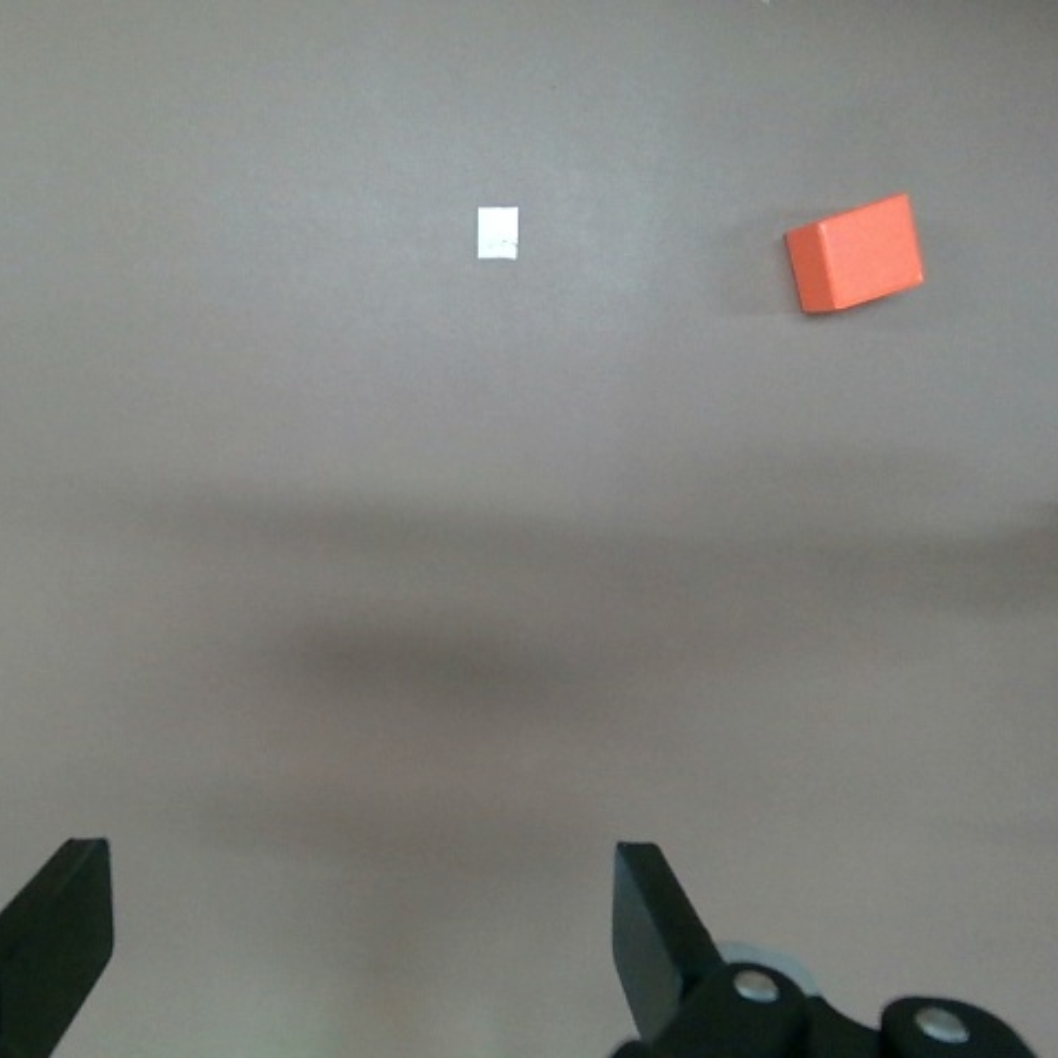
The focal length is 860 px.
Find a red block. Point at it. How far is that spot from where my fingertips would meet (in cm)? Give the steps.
Where the fingertips would meet: pixel (365, 861), depth ≈ 16.4 cm
Red block: pixel (860, 254), depth ≈ 46.2 cm
Ahead = object depth - fingertip depth = 46.2 - 16.4 = 29.8 cm
Right of the fingertips ≈ 25.1 cm
Down from the fingertips ≈ -21.7 cm
Straight-line distance = √(ahead² + right² + down²) = √(29.8² + 25.1² + (-21.7)²) = 44.6 cm
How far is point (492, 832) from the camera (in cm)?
60.0
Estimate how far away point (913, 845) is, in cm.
58.7
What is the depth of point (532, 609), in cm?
56.4
